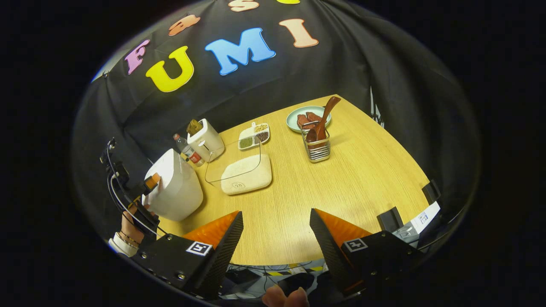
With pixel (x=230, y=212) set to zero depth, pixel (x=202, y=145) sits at 14 centimeters.
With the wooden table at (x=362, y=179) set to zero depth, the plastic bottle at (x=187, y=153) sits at 23 centimeters.
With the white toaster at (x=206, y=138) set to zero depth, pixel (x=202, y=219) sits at -13 centimeters.
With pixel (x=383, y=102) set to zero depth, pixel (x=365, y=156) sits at -25 centimeters.
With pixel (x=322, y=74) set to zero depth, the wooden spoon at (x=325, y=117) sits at -31 centimeters.
